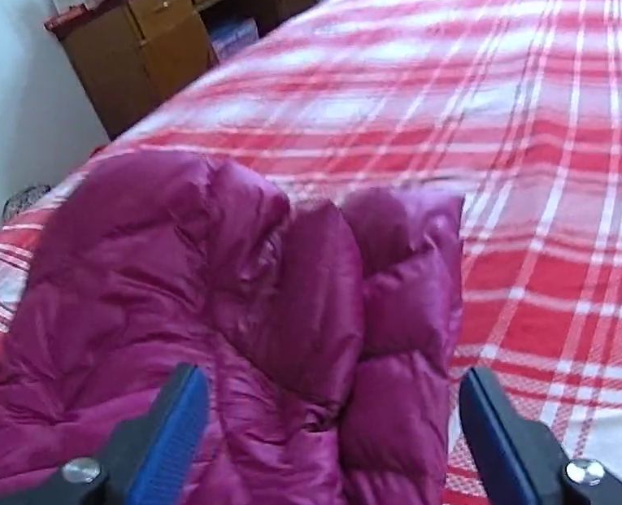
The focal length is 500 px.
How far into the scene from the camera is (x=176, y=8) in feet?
5.054

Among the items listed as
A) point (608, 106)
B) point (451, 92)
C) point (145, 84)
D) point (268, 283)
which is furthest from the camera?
point (145, 84)

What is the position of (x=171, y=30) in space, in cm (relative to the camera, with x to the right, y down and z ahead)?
(-48.5, -75.9, 154.6)

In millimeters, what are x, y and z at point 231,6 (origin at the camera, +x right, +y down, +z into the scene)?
(-349, -1055, 1939)

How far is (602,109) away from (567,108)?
3.4cm

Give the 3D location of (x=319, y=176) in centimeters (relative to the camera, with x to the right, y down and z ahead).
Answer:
(0.7, -6.3, 41.6)

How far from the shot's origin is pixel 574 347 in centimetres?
21.7

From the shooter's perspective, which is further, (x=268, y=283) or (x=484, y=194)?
(x=484, y=194)

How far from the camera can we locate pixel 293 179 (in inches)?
16.77

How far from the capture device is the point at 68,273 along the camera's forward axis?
23.1 cm

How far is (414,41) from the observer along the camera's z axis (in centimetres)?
63.2

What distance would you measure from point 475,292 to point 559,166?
0.141 m

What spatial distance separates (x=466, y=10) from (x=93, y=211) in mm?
673

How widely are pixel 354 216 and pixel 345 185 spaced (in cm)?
20.6

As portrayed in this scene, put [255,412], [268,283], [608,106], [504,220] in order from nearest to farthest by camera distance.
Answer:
[255,412] < [268,283] < [504,220] < [608,106]

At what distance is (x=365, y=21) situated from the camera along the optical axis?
778 millimetres

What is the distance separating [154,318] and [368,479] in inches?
4.52

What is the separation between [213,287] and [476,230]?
6.96 inches

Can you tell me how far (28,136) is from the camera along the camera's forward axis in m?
1.733

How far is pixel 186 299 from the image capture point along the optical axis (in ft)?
0.690

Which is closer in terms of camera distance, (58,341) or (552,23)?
(58,341)

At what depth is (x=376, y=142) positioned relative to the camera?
0.433m

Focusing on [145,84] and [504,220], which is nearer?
[504,220]
